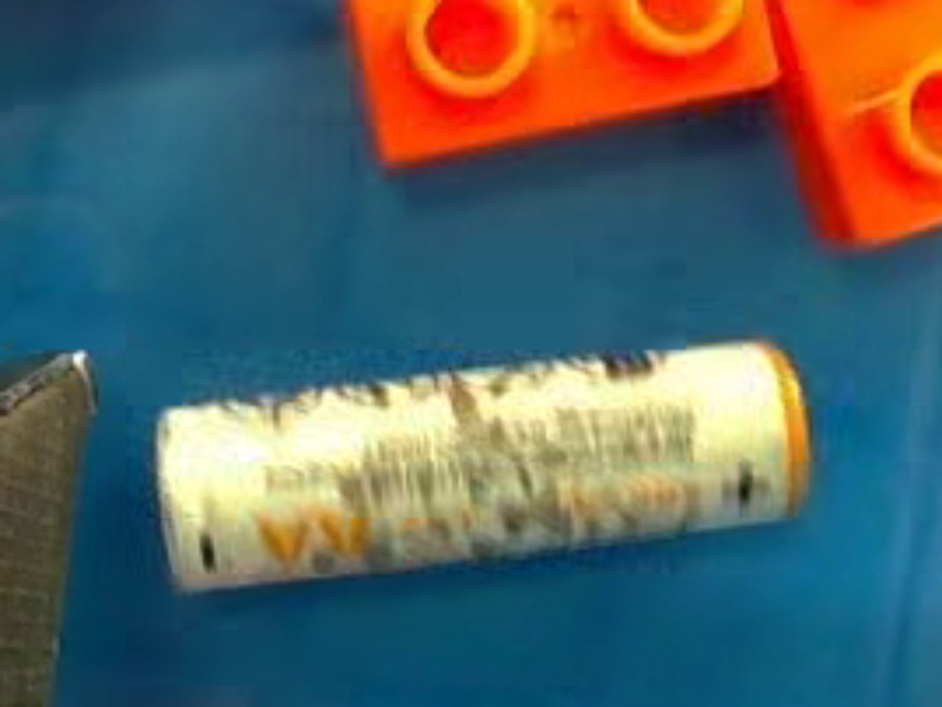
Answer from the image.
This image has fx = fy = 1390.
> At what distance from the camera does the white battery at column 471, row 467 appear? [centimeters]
Approximately 10.6 centimeters
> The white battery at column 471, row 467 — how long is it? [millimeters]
Approximately 50 millimeters
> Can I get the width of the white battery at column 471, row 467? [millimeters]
Approximately 14 millimeters
